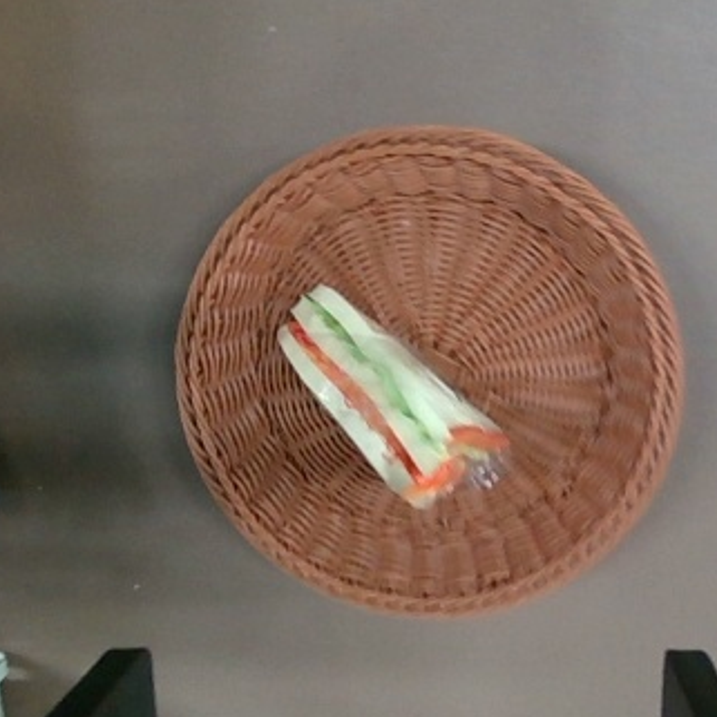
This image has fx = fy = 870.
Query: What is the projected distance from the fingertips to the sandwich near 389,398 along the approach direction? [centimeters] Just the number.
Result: 29.7
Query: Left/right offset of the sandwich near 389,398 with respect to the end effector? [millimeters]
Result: left: 33
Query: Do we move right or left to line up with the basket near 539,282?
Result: right
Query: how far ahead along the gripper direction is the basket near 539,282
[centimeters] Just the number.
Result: 37.2
